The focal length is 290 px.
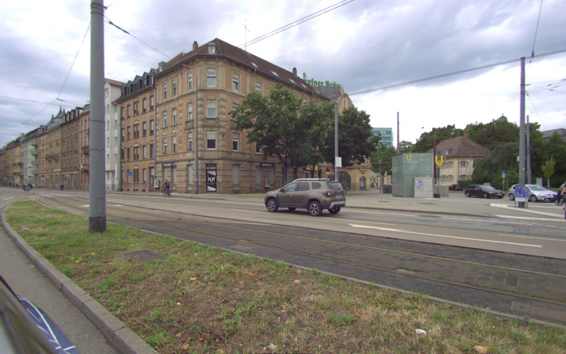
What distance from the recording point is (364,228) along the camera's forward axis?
9495 mm

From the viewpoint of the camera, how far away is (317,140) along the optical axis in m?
38.5

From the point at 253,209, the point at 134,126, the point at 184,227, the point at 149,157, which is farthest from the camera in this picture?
the point at 134,126

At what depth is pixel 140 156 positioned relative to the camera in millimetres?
43098

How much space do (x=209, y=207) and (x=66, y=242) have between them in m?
11.8

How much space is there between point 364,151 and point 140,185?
107ft

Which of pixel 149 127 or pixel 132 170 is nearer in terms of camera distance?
pixel 149 127

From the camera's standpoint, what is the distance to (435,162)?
32.5 m

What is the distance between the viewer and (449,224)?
10.8 metres

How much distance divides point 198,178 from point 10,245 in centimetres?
2662

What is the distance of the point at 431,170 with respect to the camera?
27.7 meters

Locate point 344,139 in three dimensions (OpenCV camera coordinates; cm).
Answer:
(827, -447, 3685)

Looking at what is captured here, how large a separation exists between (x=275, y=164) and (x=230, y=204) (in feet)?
66.8

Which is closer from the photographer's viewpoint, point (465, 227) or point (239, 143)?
point (465, 227)

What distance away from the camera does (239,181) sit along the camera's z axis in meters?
35.6

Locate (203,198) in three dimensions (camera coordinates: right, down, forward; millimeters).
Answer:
(-7430, 2122, 28947)

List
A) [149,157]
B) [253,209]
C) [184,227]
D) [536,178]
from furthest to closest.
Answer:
[536,178] > [149,157] > [253,209] > [184,227]

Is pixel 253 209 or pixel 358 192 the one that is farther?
pixel 253 209

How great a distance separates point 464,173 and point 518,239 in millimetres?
70402

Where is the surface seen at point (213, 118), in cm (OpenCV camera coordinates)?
(-751, -641, 3374)

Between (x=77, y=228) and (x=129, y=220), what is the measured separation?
9.70 ft

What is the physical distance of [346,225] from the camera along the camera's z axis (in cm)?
1021

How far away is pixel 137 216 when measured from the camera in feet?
44.3
